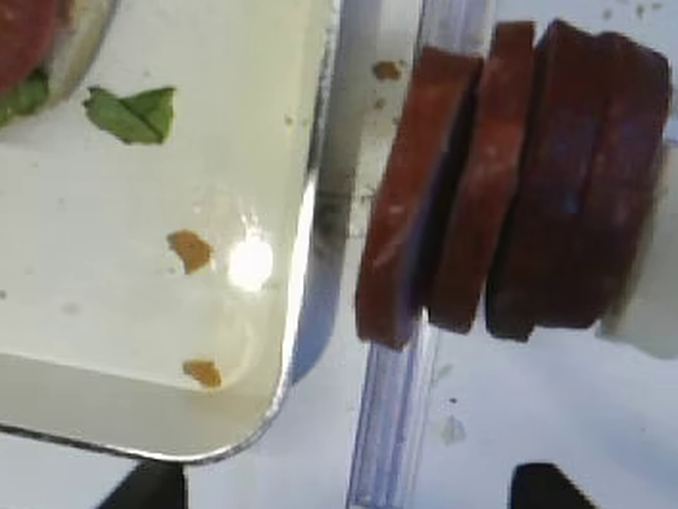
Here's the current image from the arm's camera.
Of the spot at (64, 39) and the spot at (452, 62), the one farther from the camera is the spot at (64, 39).
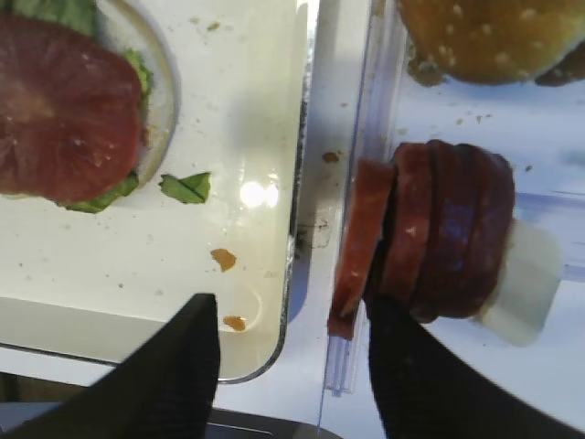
Of the spot at (469, 288) and the spot at (214, 354), the one farther from the camera is the spot at (469, 288).
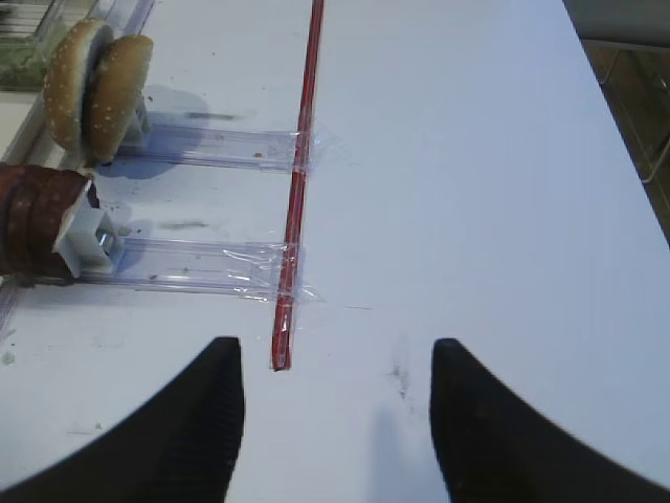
Of the spot at (513, 284) and the spot at (518, 103), the one farther from the camera is the spot at (518, 103).
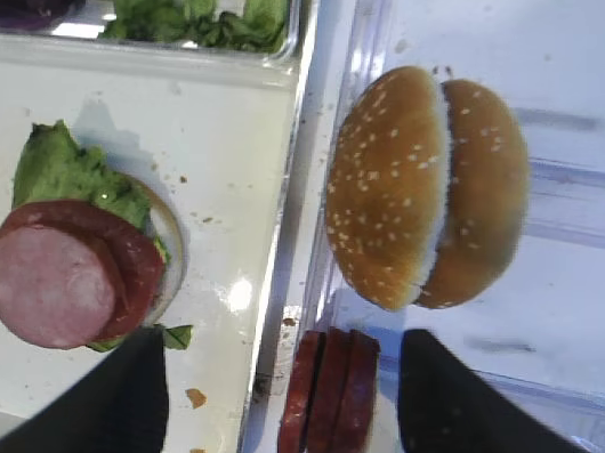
Of the spot at (389, 211) and the spot at (235, 136), the one farther from the camera is the spot at (235, 136).
